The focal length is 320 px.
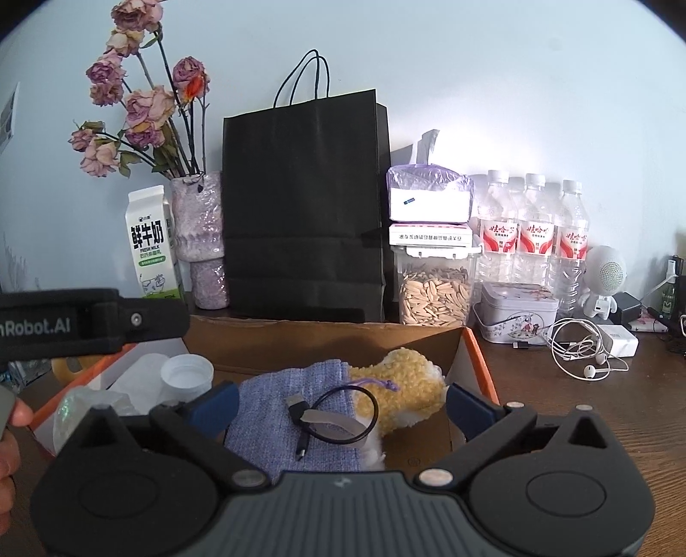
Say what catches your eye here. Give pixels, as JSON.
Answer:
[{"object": "coiled cable", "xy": [339, 414]}]

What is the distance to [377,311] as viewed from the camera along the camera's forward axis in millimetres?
443

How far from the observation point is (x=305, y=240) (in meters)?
0.445

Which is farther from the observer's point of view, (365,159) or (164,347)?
(365,159)

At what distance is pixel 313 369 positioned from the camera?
0.770 ft

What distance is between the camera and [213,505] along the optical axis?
4.5cm

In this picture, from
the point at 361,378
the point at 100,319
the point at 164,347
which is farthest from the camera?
the point at 164,347

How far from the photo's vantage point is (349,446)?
177mm

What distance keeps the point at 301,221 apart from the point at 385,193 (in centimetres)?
12.5

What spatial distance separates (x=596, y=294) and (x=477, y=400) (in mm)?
474

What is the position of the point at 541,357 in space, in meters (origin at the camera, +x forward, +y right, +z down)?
(0.346, 0.251, 0.061)

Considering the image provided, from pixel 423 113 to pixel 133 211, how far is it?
0.499m

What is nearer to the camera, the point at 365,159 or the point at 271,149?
the point at 365,159

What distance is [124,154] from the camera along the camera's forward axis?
0.410m

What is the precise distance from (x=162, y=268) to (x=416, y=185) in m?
0.428

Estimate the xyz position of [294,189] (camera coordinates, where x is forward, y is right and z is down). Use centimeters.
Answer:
(42.4, -7.0, -16.9)

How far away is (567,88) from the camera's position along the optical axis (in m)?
0.329

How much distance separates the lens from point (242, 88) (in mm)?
468
